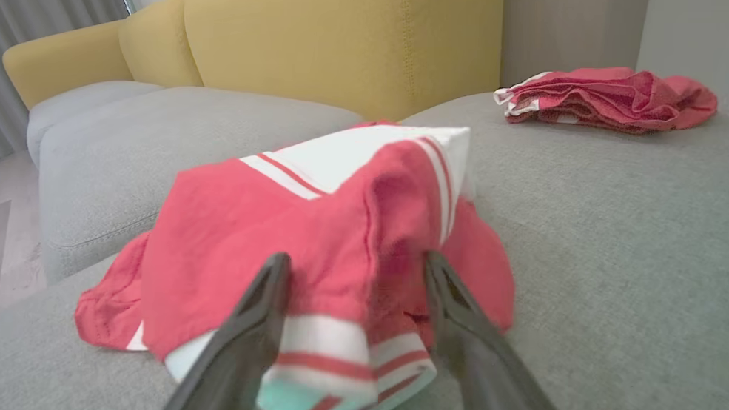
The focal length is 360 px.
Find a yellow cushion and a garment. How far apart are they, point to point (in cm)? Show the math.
Yellow cushion: pixel (152, 34), depth ≈ 157.0 cm
Garment: pixel (612, 98), depth ≈ 31.0 cm
Difference in the image plane ≈ 135.8 cm
Depth difference = 157.0 - 31.0 = 126.0 cm
Total distance = √(difference in the image plane² + depth difference²) = √(135.8² + 126.0²) = 185.3 cm
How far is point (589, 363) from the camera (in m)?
0.146
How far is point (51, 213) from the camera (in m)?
0.506
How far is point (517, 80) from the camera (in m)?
0.790
